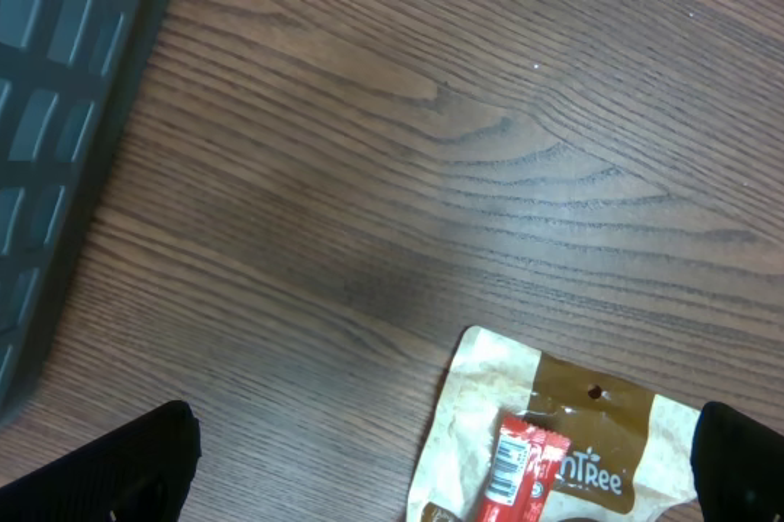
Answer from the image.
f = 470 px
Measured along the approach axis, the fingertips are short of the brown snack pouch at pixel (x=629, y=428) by 120 mm.
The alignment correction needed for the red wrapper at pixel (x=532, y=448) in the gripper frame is 46 mm right and 111 mm down.
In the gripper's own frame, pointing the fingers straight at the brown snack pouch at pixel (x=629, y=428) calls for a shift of 104 mm right and 122 mm down.
